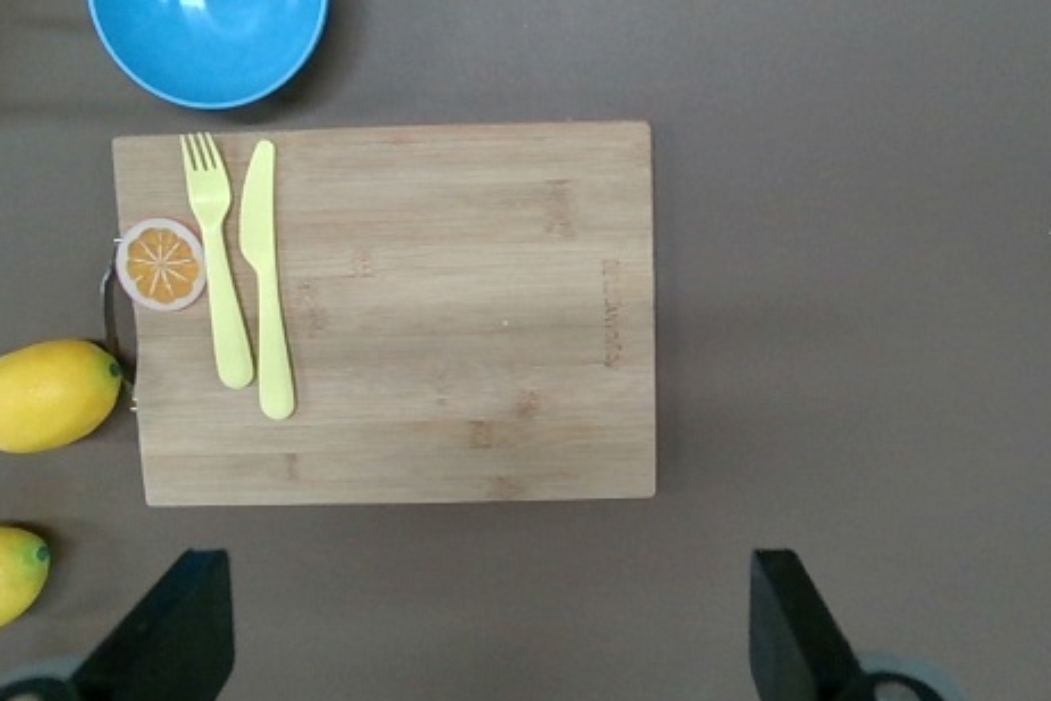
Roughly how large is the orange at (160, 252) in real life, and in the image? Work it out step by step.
Physical size: about 5.7 cm
Edges: (160, 219), (160, 310)
Apparent size = 310 - 219 = 91 px
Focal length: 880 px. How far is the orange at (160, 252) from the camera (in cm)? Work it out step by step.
Distance from the camera = focal length * physical size / apparent size = 880 * 5.7 / 91 = 55.1 cm
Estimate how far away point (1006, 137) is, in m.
0.544
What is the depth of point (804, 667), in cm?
11.5
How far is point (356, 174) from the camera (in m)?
0.537
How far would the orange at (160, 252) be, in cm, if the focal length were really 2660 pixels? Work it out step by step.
Distance from the camera = focal length * physical size / apparent size = 2660 * 5.7 / 91 = 166.6 cm
